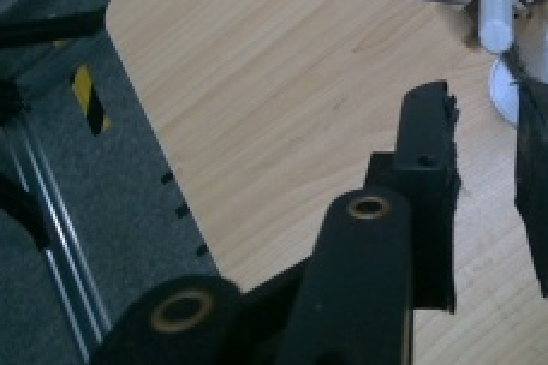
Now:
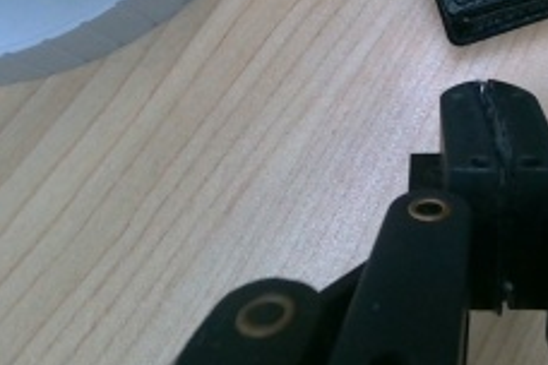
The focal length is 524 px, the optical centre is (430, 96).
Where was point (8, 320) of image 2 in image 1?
out of view
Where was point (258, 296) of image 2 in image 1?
on the gripper
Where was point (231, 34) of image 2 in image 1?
out of view
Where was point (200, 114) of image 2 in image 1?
out of view
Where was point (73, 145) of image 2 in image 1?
out of view
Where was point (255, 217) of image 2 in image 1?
out of view
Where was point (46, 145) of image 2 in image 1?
out of view
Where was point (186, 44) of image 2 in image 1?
out of view
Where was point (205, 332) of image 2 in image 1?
on the gripper
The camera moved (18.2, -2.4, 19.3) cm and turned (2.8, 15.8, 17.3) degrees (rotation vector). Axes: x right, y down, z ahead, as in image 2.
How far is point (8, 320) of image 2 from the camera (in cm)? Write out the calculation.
In image 1: out of view, so can't triangulate
Estimated depth ≈ 12.5 cm
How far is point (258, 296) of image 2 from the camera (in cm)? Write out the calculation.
In image 1: it moves with the camera, so can't triangulate
Estimated depth ≈ 6.0 cm
